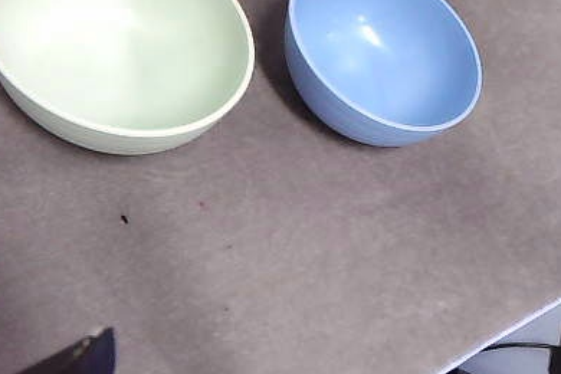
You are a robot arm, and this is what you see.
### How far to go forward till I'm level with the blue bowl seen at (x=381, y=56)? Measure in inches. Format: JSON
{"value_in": 14.7}

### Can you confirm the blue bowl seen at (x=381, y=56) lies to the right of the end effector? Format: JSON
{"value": true}

